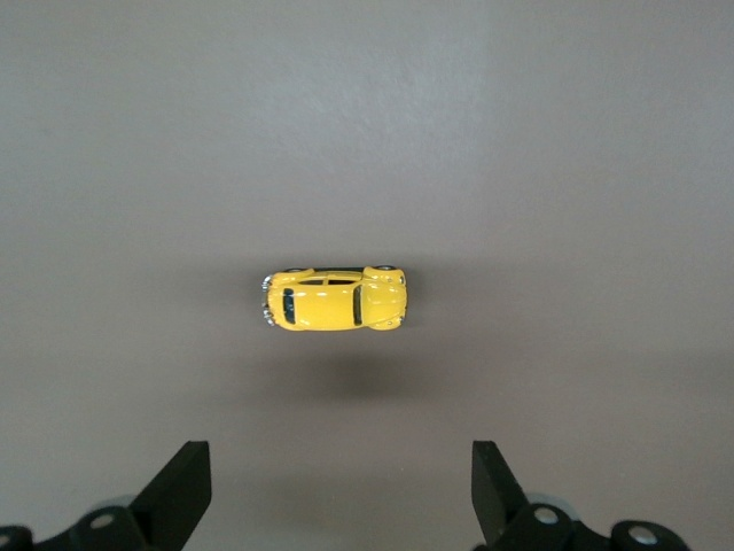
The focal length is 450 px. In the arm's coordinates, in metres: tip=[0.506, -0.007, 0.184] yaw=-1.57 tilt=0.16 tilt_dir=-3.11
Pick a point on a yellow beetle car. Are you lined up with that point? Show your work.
Yellow beetle car: at (304, 299)
Spot straight below the gripper: (354, 314)
Offset right in the image ≈ -0.036 m
Offset up in the image ≈ 0.012 m
Image right, in the arm's axes = (cos(yaw), sin(yaw)) = (cos(-1.57), sin(-1.57)) = (0.001, -1.000)
Image up, in the arm's axes = (-sin(yaw), cos(yaw)) = (1.000, 0.001)
Move = offset right * image right + offset up * image up = -0.036 * (0.001, -1.000) + 0.012 * (1.000, 0.001) = (0.012, 0.036) m
Target = tip + move = (0.506, -0.007) + (0.012, 0.036) = (0.518, 0.029) m
Distance to move = sqrt(0.012^2 + 0.036^2) = 0.038 m
Lined up (within 0.02 m)? 0.038 >= 0.02, so no
